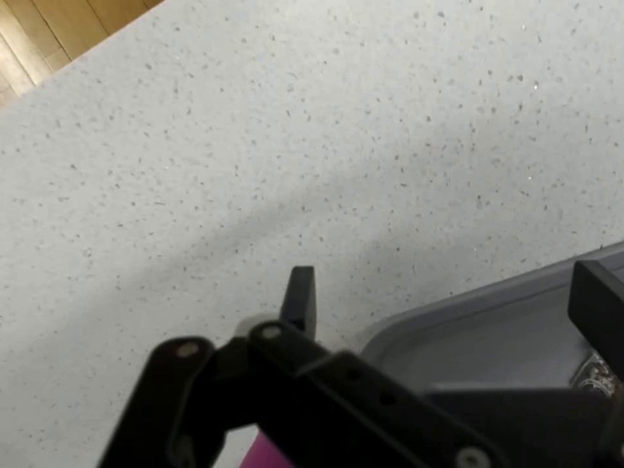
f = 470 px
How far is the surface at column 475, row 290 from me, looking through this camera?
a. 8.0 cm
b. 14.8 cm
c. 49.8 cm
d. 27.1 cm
d.
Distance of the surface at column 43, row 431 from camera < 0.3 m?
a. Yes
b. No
b.
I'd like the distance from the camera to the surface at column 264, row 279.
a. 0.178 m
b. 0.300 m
b.
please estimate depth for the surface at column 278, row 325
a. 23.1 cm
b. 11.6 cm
b.
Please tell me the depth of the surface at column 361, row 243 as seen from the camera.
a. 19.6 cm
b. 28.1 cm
b.
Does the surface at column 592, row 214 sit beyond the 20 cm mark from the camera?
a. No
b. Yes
b.
